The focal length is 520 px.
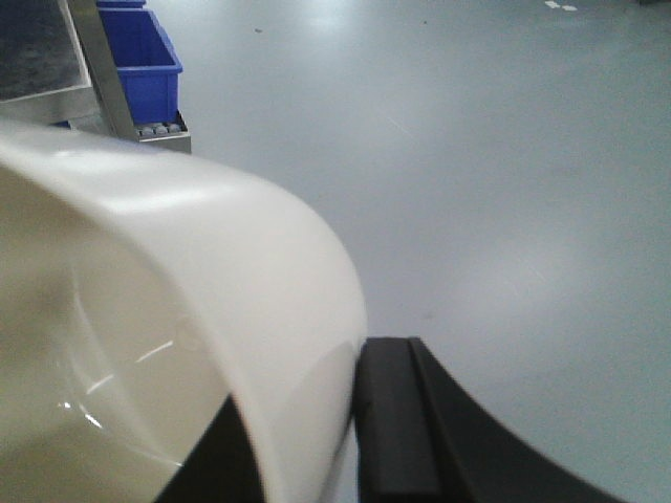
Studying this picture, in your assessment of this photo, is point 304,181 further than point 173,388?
Yes

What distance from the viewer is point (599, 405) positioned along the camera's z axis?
3.760 feet

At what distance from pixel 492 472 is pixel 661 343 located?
1.420m

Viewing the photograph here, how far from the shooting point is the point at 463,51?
206.5cm

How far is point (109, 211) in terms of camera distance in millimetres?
89

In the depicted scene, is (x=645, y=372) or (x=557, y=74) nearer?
(x=645, y=372)

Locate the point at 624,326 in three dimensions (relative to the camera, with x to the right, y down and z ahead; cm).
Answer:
(71.5, 23.1, 127.4)

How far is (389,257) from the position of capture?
4.596 feet

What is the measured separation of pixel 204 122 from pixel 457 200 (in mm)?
880

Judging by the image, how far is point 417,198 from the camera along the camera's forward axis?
154.2cm

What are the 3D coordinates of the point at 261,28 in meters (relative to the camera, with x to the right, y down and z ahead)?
(-0.292, -0.843, 2.150)

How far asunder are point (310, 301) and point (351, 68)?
1.970 m

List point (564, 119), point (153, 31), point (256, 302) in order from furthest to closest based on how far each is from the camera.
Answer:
1. point (564, 119)
2. point (153, 31)
3. point (256, 302)

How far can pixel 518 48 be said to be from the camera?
2.090 meters

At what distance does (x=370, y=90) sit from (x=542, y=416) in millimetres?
1233

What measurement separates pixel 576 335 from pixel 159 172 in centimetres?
132.9

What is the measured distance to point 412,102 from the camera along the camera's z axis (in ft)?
6.071

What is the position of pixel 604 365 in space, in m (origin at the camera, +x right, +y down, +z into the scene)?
(0.632, 0.309, 1.208)

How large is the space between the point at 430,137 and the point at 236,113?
0.667 metres

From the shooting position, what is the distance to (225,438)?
85 mm

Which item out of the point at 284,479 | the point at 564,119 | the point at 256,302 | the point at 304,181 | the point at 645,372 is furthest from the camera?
the point at 564,119

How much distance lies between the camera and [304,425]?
95mm
